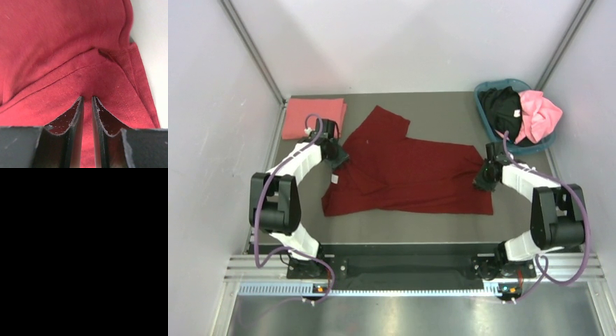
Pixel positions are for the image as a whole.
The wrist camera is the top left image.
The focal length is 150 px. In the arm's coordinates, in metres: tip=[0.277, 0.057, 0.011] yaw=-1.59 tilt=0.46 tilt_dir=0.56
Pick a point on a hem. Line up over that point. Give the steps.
Hem: pixel (136, 74)
Spot straight below the gripper: (88, 97)
Offset right in the picture ≈ 0.043 m
Offset up in the picture ≈ 0.032 m
Picture right, in the arm's axes = (cos(yaw), sin(yaw)) = (cos(-1.59), sin(-1.59)) = (-0.019, -1.000)
Picture up, in the arm's axes = (-sin(yaw), cos(yaw)) = (1.000, -0.019)
Move = offset right × picture right + offset up × picture up = 0.043 × (-0.019, -1.000) + 0.032 × (1.000, -0.019) = (0.031, -0.044) m
New position = tip + move = (0.277, 0.057) + (0.031, -0.044) = (0.308, 0.013) m
Distance to move = √(0.031² + (-0.044)²) = 0.054 m
Already lined up (within 0.02 m)? 0.054 ≥ 0.02, so no
